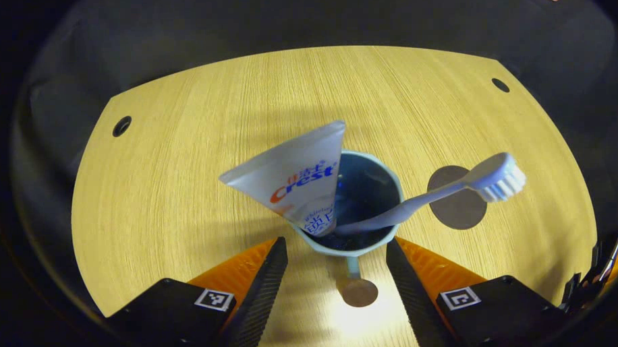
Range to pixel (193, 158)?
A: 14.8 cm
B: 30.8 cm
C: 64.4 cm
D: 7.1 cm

B

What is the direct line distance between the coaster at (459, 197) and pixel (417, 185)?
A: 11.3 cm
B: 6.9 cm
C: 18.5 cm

B

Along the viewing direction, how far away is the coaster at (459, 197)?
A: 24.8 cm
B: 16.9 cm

A

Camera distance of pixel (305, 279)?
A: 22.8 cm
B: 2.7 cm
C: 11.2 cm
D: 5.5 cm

A

